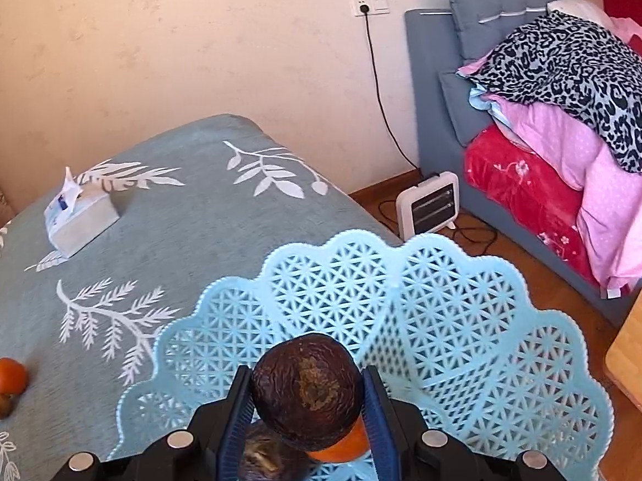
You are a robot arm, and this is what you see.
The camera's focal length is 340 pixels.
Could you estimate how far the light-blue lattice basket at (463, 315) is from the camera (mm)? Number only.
159

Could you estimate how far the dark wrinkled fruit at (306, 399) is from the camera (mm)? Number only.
106

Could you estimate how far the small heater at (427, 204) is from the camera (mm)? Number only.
1208

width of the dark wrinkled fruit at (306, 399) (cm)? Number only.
3.7

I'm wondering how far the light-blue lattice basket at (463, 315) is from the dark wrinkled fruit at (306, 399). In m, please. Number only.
0.099

